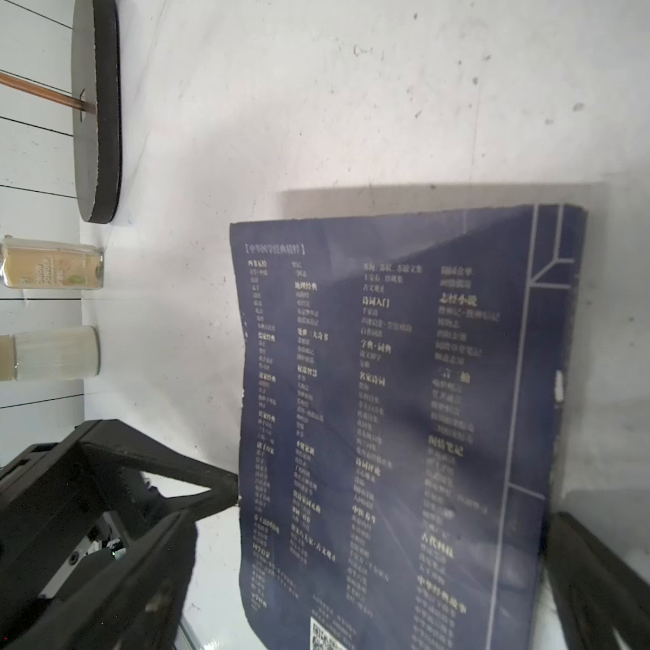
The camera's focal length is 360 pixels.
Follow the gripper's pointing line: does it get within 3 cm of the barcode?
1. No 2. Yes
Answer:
1
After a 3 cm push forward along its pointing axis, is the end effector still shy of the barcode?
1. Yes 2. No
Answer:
2
